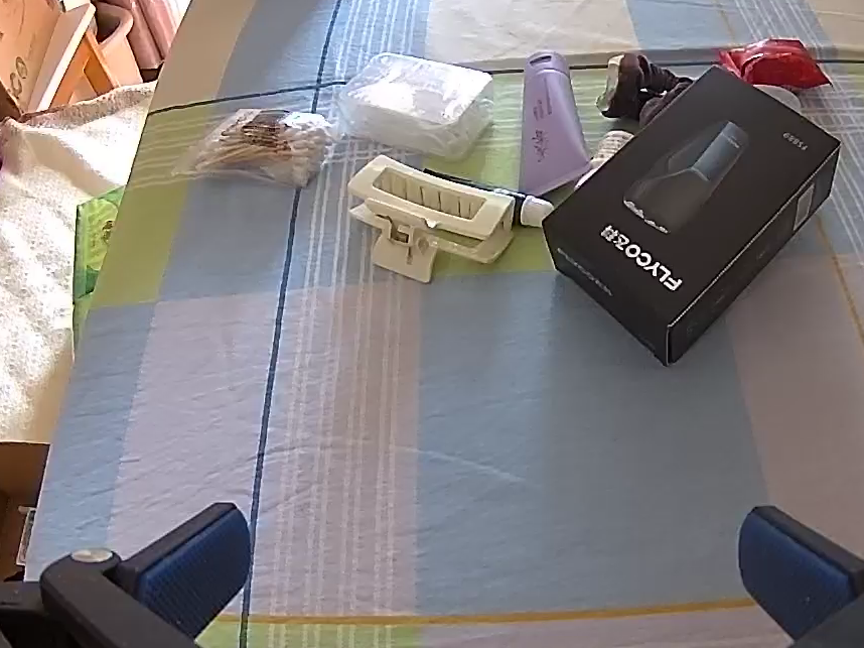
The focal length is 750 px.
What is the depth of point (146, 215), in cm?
43.0
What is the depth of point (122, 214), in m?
0.43
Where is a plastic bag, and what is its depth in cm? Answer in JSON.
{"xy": [411, 105], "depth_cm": 42.7}
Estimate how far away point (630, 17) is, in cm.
50.8
